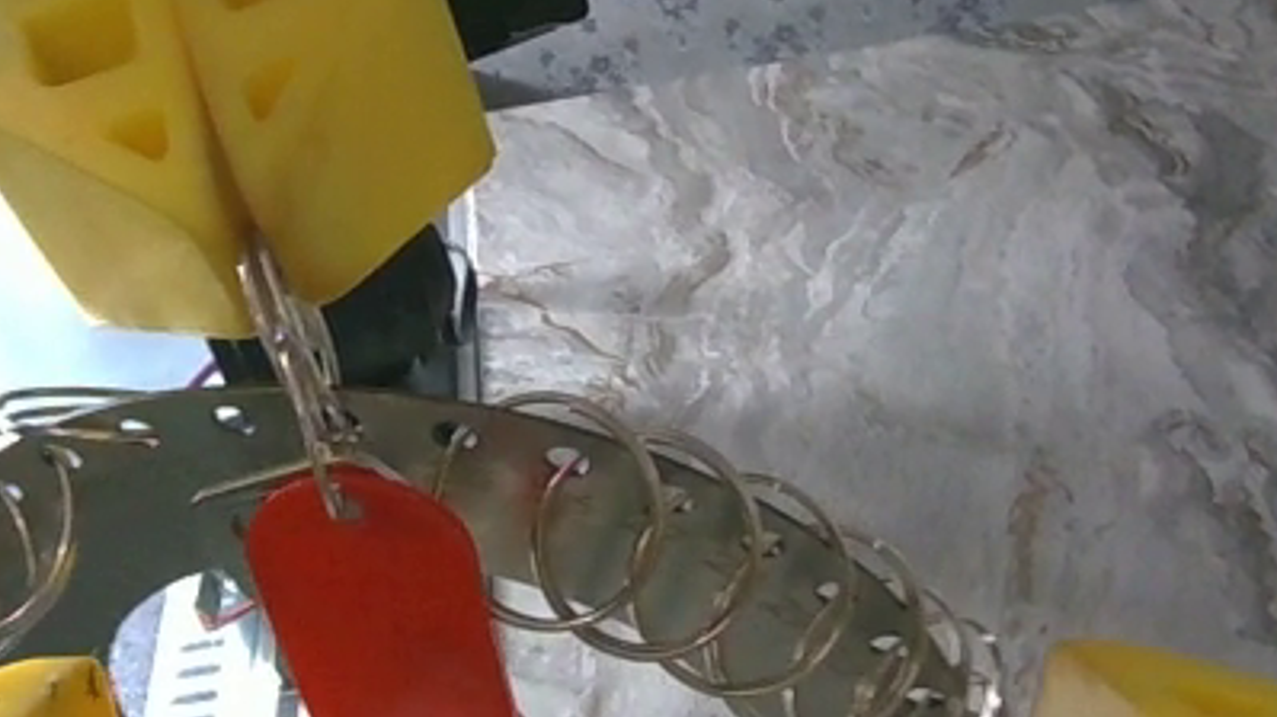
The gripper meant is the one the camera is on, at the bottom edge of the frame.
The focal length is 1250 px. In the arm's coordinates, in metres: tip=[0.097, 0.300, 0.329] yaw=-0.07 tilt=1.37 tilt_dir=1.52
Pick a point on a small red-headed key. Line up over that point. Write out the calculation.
Small red-headed key: at (382, 638)
Spot straight below the gripper: below the image
Gap right in the image ≈ -0.022 m
Gap up in the image ≈ 0.023 m
Image right, in the arm's axes = (cos(yaw), sin(yaw)) = (cos(-0.07), sin(-0.07)) = (0.998, -0.070)
Image up, in the arm's axes = (-sin(yaw), cos(yaw)) = (0.070, 0.998)
Move = gap right × image right + gap up × image up = -0.022 × (0.998, -0.070) + 0.023 × (0.070, 0.998) = (-0.020, 0.024) m
Goal = tip + move = (0.097, 0.300) + (-0.020, 0.024) = (0.077, 0.324) m
Length of the move = √((-0.020)² + 0.024²) = 0.031 m
Already lined up (within 0.02 m)? 0.031 ≥ 0.02, so no
